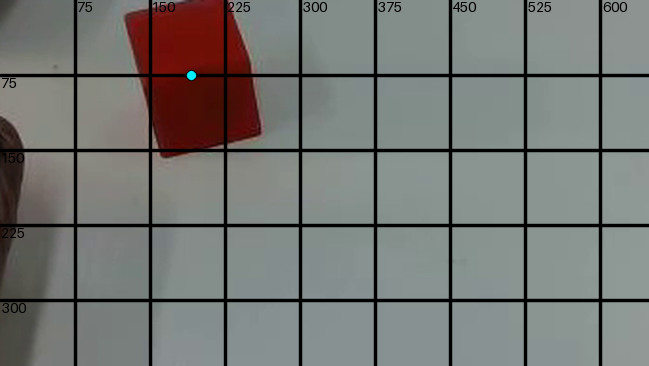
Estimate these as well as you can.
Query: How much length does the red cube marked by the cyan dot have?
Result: That's around 6.8 centimetres.
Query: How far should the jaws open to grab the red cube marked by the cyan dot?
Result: roughly 4.8 centimetres
